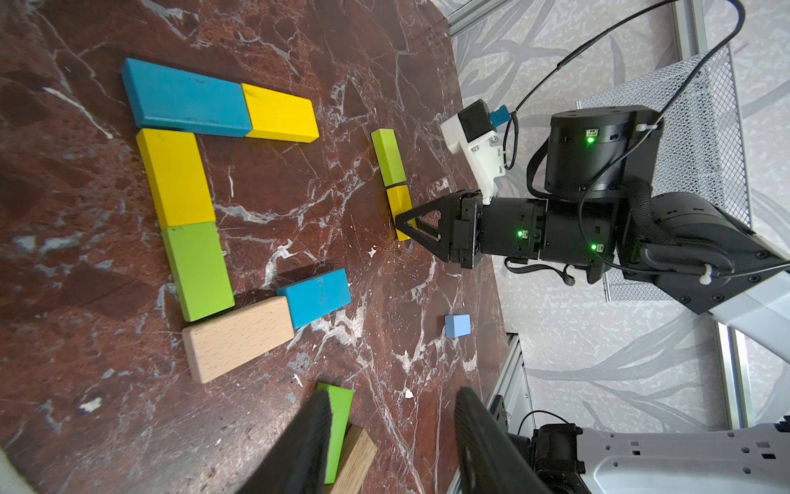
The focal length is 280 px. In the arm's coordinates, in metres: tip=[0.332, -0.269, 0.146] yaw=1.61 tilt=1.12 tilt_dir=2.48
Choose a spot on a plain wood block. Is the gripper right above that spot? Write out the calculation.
Plain wood block: at (223, 342)
Where the gripper would land: (232, 374)
Error right in the image: about -0.007 m
Error up in the image: about 0.017 m
Image right, in the arm's axes = (cos(yaw), sin(yaw)) = (cos(1.61), sin(1.61)) = (-0.039, 0.999)
Image up, in the arm's axes = (-sin(yaw), cos(yaw)) = (-0.999, -0.039)
Move = error right * image right + error up * image up = -0.007 * (-0.039, 0.999) + 0.017 * (-0.999, -0.039) = (-0.017, -0.008) m
New position = tip + move = (0.332, -0.269) + (-0.017, -0.008) = (0.315, -0.277) m
Distance to move = sqrt((-0.017)^2 + (-0.008)^2) = 0.019 m
Lined up (within 0.02 m)? 0.019 < 0.02, so yes
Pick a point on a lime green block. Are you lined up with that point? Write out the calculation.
Lime green block: at (341, 395)
Where the gripper would land: (232, 374)
Error right in the image: about 0.089 m
Error up in the image: about -0.024 m
Image right, in the arm's axes = (cos(yaw), sin(yaw)) = (cos(1.61), sin(1.61)) = (-0.039, 0.999)
Image up, in the arm's axes = (-sin(yaw), cos(yaw)) = (-0.999, -0.039)
Move = error right * image right + error up * image up = 0.089 * (-0.039, 0.999) + (-0.024) * (-0.999, -0.039) = (0.021, 0.090) m
New position = tip + move = (0.332, -0.269) + (0.021, 0.090) = (0.353, -0.179) m
Distance to move = sqrt(0.021^2 + 0.090^2) = 0.092 m
Lined up (within 0.02 m)? 0.092 >= 0.02, so no
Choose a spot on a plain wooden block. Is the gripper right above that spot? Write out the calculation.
Plain wooden block: at (358, 453)
Where the gripper would land: (232, 374)
Error right in the image: about 0.112 m
Error up in the image: about -0.068 m
Image right, in the arm's axes = (cos(yaw), sin(yaw)) = (cos(1.61), sin(1.61)) = (-0.039, 0.999)
Image up, in the arm's axes = (-sin(yaw), cos(yaw)) = (-0.999, -0.039)
Move = error right * image right + error up * image up = 0.112 * (-0.039, 0.999) + (-0.068) * (-0.999, -0.039) = (0.064, 0.115) m
New position = tip + move = (0.332, -0.269) + (0.064, 0.115) = (0.396, -0.154) m
Distance to move = sqrt(0.064^2 + 0.115^2) = 0.132 m
Lined up (within 0.02 m)? 0.132 >= 0.02, so no
